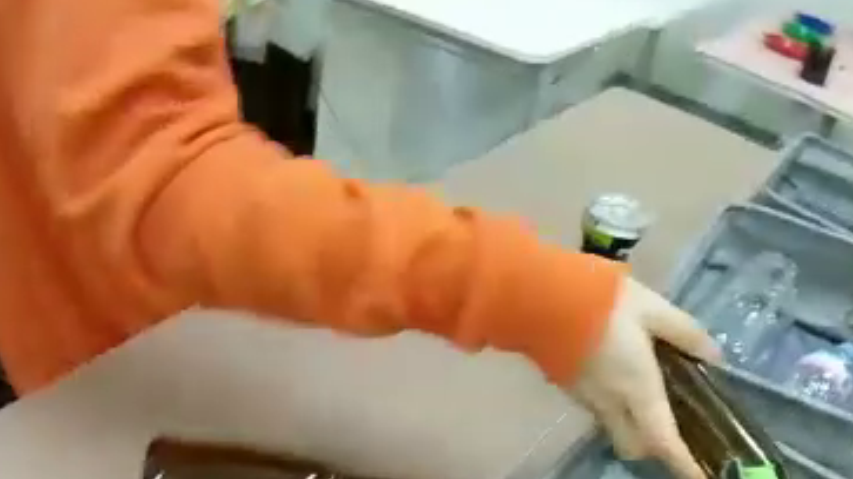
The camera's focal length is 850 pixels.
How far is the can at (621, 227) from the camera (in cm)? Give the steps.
True size: about 4.9 cm
Edge pixels: (584, 217), (643, 234)
Size in the image = sqrt((643 - 584)^2 + (234 - 217)^2) = 61 px
Distance = focal length * true size / size in the image = 850 * 4.9 / 61 = 68.3 cm
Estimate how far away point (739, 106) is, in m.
3.52
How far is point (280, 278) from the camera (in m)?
0.47
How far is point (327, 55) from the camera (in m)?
2.41
